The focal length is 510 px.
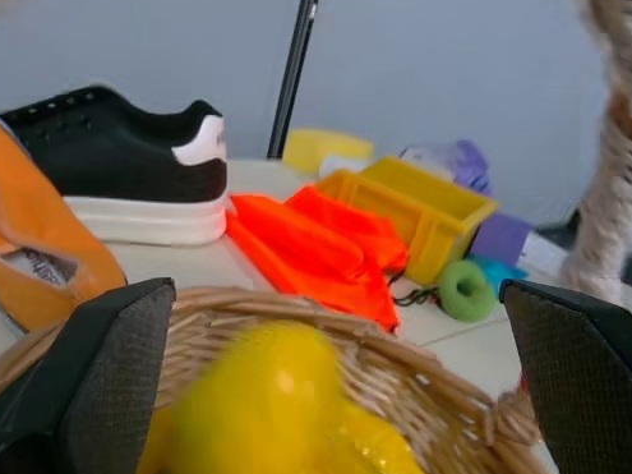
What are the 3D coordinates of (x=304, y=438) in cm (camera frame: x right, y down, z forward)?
(-0.4, 7.4, 18.0)

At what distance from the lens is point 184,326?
0.204 meters

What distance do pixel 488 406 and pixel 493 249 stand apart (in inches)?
15.02

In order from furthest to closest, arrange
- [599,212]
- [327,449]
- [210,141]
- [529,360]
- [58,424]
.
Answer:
[210,141]
[327,449]
[599,212]
[529,360]
[58,424]

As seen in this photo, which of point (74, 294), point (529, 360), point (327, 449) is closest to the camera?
point (529, 360)

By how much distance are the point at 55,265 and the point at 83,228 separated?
3.3 cm

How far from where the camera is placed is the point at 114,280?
281 mm

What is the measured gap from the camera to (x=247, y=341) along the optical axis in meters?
0.189

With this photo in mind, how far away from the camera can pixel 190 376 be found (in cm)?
21.1

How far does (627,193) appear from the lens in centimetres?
12.7

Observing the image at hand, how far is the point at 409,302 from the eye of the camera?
44.5 centimetres

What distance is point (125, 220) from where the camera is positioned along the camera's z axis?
39.2cm

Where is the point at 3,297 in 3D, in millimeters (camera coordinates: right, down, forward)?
(-170, 33, 263)

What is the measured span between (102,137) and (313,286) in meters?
0.202

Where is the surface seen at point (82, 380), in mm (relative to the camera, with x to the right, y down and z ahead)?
(-29, 18, 61)

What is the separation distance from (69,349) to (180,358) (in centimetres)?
15.1

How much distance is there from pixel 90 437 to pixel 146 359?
2.3cm

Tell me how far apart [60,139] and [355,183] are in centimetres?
25.8

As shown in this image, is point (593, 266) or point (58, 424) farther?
point (593, 266)

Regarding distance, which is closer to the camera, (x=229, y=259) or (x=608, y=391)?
(x=608, y=391)

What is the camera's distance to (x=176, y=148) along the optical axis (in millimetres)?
397

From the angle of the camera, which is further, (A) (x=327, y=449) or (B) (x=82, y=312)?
(A) (x=327, y=449)

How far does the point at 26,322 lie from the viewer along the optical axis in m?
0.261
